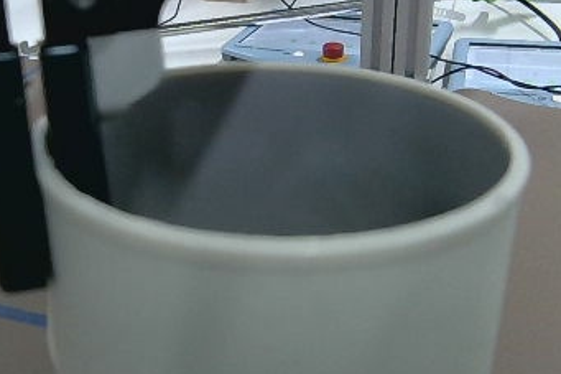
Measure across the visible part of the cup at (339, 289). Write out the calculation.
Real size ≈ 7.5 cm
Edges: (50, 289), (504, 289)
Size in the image = 504 − 50 = 454 px
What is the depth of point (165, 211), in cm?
19.2
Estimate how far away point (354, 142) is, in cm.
17.7
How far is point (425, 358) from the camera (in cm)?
11.3
